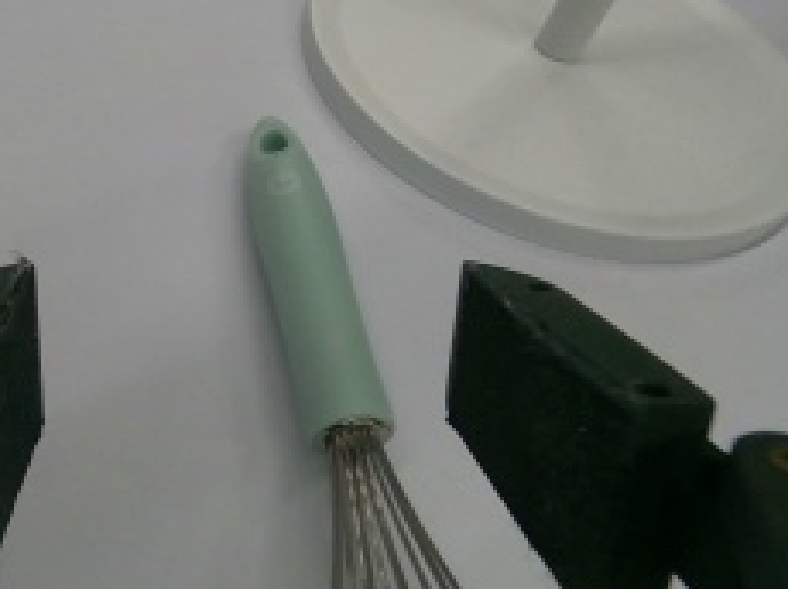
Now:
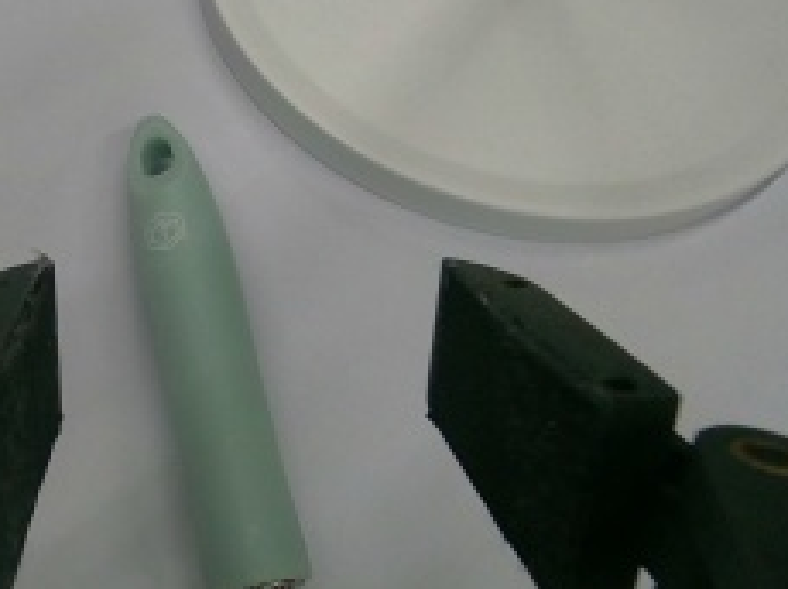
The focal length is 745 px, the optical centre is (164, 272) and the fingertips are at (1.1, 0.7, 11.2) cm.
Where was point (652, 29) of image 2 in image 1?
[668, 118]
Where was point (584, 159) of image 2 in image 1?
[616, 195]
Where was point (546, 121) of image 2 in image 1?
[585, 167]
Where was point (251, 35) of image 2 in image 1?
[351, 80]
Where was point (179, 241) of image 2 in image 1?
[295, 190]
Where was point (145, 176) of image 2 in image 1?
[264, 153]
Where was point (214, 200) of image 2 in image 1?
[321, 180]
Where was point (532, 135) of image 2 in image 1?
[574, 174]
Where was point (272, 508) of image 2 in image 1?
[364, 372]
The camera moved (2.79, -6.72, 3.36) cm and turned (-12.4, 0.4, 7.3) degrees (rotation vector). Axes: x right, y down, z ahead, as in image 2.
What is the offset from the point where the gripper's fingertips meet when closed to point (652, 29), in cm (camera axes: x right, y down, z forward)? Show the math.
Same point in image 1: (668, 118)
Lens distortion: small
Corrected for the turn = (668, 118) rotated by (12.4, -0.4, -7.3) degrees = (666, -129)
Disparity in y = -129 − 29 = -158 px
Pixels from centre = -129 − 272 = -401 px
Depth = (focal length × move down − pixels from centre × move ahead) ÷ disparity = (745 × (-6.72) − (-401) × 3.36) ÷ (-158) = (-5006.4 − (-1347.36)) ÷ (-158) = -3659.04 ÷ (-158) = 23.2 cm
Right of the camera ≈ 15.4 cm
Down from the camera ≈ -7.7 cm
From the fingertips = (right, down, depth) − fingertips = (15.4, -7.7, 23.2) − (1.1, 0.7, 11.2) = (14.3, -8.4, 12.0) cm
Between the fingers? no
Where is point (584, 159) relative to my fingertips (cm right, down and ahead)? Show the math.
Same point in image 1: (616, 195)
Lens distortion: small
Corrected for the turn = (616, 195) rotated by (12.4, -0.4, -7.3) degrees = (609, -34)
Disparity in y = -34 − 159 = -193 px
Pixels from centre = -34 − 272 = -306 px
Depth = (focal length × move down − pixels from centre × move ahead) ÷ disparity = (745 × (-6.72) − (-306) × 3.36) ÷ (-193) = (-5006.4 − (-1028.16)) ÷ (-193) = -3978.24 ÷ (-193) = 20.6 cm
Right of the camera = (x − centre x) × depth ÷ focal length = (584 − 164) × 20.6 ÷ 745 = 11.6 cm
Down from the camera = (y − centre y) × depth ÷ focal length = (159 − 272) × 20.6 ÷ 745 = -3.1 cm
From the fingertips = (right, down, depth) − fingertips = (11.6, -3.1, 20.6) − (1.1, 0.7, 11.2) = (10.5, -3.8, 9.4) cm
Between the fingers? no
